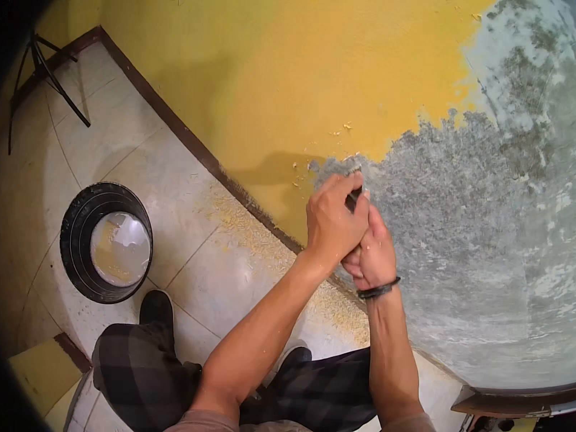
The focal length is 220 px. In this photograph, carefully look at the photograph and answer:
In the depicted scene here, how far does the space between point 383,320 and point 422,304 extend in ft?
1.160

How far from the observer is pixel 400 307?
26.4 cm

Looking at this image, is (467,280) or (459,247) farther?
(467,280)

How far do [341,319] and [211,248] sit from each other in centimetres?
52.8

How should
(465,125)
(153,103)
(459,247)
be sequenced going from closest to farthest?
(465,125) → (459,247) → (153,103)

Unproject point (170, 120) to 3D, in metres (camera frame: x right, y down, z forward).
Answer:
(-0.421, -0.327, 0.644)

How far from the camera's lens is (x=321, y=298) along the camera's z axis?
0.739m

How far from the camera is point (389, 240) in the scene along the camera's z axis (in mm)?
293

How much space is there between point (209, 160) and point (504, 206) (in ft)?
2.361

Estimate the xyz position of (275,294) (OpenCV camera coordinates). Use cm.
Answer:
(-1.7, 10.0, 27.1)

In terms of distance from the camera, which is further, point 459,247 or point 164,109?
point 164,109

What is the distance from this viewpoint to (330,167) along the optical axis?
14.71 inches

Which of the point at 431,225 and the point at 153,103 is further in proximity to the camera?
the point at 153,103

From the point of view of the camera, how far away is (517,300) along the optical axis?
0.258 metres

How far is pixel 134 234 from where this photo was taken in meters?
1.292

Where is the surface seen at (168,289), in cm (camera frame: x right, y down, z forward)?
(-35.2, 20.8, 54.8)

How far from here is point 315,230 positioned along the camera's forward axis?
0.938ft

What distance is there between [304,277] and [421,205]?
0.216 m

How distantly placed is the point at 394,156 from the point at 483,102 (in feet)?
0.506

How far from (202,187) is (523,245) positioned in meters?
0.803

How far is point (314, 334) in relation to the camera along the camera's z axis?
0.700 m

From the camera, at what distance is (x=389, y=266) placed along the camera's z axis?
27.2 centimetres

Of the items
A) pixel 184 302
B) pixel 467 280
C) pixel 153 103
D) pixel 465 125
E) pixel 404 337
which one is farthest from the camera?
pixel 153 103
